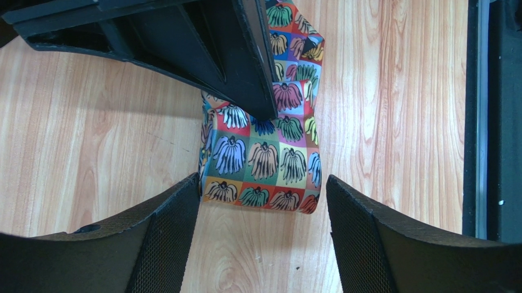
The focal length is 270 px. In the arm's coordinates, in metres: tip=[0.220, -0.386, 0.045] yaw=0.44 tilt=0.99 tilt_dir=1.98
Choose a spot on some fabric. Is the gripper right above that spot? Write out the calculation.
Fabric: at (259, 158)
Going straight down, the gripper lands at: (263, 182)
Offset right in the image ≈ -0.002 m
Offset up in the image ≈ 0.013 m
Image right, in the arm's axes = (cos(yaw), sin(yaw)) = (cos(0.44), sin(0.44)) = (0.905, 0.426)
Image up, in the arm's axes = (-sin(yaw), cos(yaw)) = (-0.426, 0.905)
Move = offset right · image right + offset up · image up = -0.002 · (0.905, 0.426) + 0.013 · (-0.426, 0.905) = (-0.007, 0.011) m
Target = tip + move = (0.220, -0.386) + (-0.007, 0.011) = (0.213, -0.375) m
Distance to move = √((-0.007)² + 0.011²) = 0.013 m
Lined up (within 0.02 m)? 0.013 < 0.02, so yes
